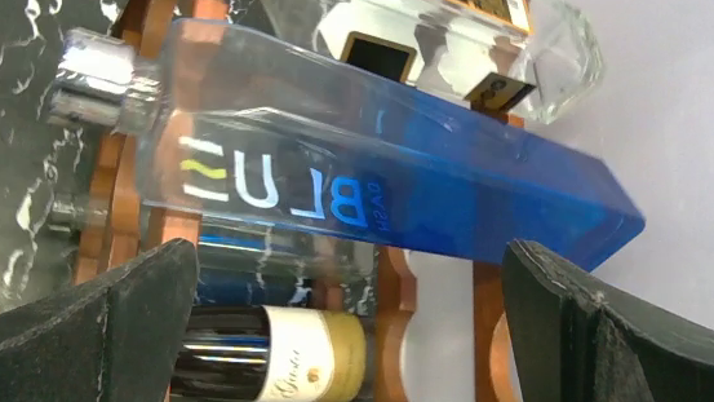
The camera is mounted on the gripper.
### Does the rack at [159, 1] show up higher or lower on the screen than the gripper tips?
Higher.

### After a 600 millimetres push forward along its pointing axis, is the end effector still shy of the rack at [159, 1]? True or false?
False.

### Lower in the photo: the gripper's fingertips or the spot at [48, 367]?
The spot at [48, 367].

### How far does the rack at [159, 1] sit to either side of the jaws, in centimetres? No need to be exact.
13 centimetres to the left.

